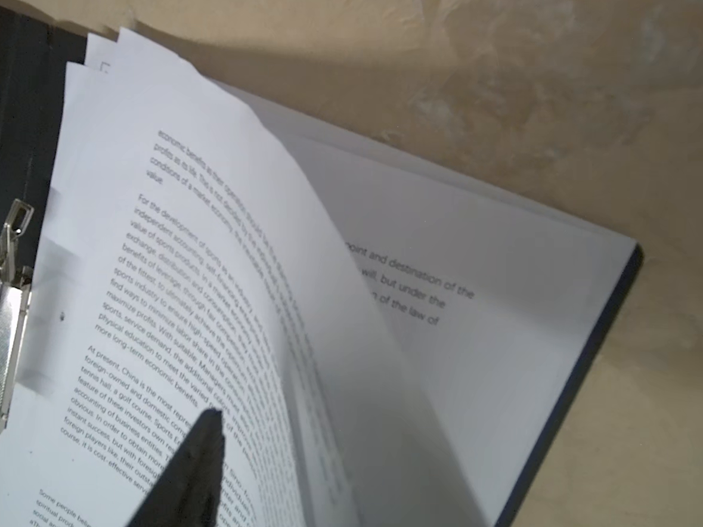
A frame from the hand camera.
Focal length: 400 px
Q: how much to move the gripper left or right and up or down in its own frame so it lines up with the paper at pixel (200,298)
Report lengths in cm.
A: 4.0cm to the left, 2.1cm down.
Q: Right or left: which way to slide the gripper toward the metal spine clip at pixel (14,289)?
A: Left.
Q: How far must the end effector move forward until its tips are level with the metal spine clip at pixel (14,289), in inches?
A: About 3.4in.
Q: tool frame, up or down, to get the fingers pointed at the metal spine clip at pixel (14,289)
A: Down.
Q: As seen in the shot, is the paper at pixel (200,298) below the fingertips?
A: No.
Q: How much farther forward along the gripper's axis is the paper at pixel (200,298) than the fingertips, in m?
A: About 0.077m.
